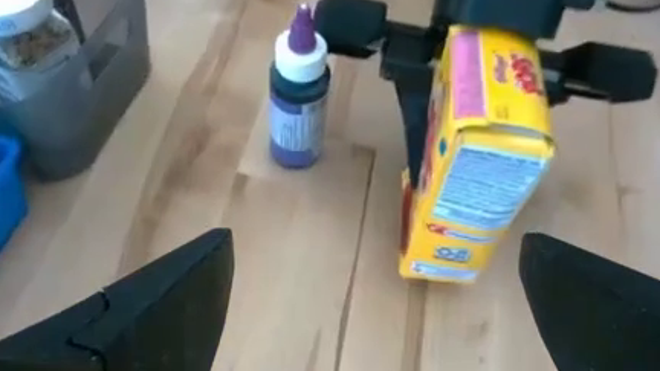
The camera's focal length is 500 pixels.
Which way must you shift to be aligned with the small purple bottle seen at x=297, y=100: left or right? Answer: Left.
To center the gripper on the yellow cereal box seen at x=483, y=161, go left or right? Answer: Right.
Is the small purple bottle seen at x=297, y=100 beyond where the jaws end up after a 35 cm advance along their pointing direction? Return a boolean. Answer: False
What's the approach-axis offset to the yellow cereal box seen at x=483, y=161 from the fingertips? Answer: 8.7 cm.
